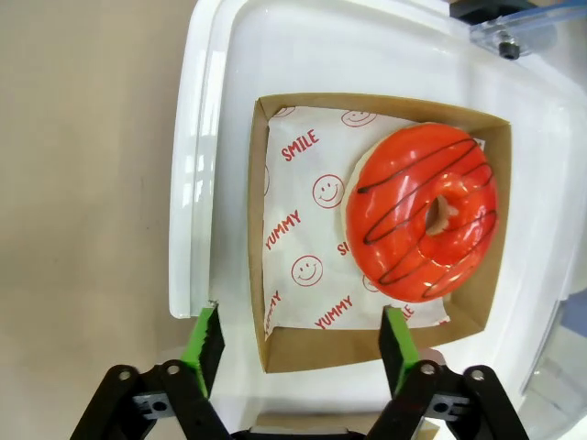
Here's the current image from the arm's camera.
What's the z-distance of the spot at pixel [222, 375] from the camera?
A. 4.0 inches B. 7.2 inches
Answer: B
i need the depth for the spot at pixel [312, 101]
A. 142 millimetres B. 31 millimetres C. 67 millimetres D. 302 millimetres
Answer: A
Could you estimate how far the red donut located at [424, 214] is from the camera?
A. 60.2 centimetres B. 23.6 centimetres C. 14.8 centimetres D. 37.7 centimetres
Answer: C
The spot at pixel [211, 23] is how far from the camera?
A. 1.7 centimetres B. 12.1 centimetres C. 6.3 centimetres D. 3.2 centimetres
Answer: B
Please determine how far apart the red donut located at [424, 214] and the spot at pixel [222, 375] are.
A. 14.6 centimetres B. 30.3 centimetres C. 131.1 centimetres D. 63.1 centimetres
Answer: A
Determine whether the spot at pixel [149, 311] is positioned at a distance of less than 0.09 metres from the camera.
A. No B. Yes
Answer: A
